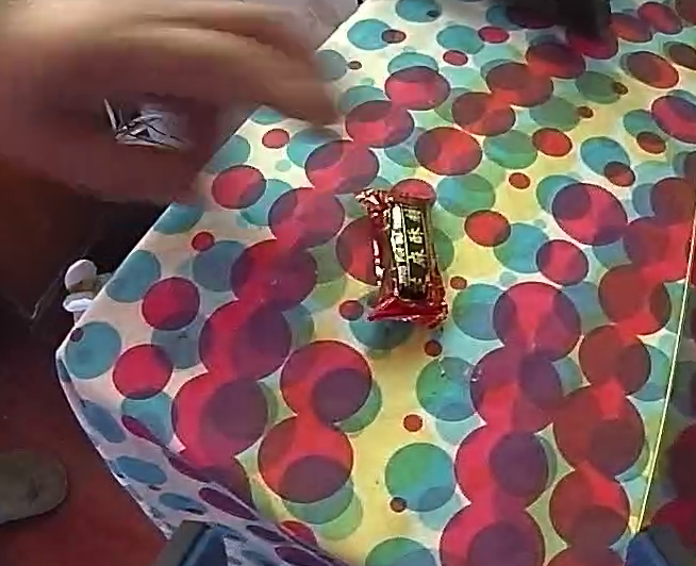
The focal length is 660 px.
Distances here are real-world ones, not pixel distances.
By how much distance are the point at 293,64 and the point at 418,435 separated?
0.430 ft

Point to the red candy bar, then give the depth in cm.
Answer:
[402,253], 23.4 cm

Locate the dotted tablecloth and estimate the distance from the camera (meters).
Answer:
(327, 423), 0.224 meters

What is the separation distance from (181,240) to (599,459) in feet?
0.598

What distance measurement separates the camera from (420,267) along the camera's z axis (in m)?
0.233

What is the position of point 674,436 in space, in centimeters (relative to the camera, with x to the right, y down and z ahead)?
(11.3, 5.2, 20.2)

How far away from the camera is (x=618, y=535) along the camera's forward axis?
0.657 feet

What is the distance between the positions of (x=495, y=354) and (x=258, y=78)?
0.128 m

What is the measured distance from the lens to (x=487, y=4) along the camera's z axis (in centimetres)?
33.4

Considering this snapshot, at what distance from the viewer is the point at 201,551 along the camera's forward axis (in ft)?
0.325

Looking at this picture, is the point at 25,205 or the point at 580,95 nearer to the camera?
the point at 580,95

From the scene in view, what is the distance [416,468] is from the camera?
0.707ft

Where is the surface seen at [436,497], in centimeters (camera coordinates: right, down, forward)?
(2.9, 7.2, 21.0)

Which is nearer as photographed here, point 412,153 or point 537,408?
point 537,408

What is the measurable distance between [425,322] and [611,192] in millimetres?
110

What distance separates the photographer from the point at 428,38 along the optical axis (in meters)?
0.319

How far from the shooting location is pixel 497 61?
311mm

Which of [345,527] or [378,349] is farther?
[378,349]

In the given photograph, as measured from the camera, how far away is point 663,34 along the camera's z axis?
0.326 meters
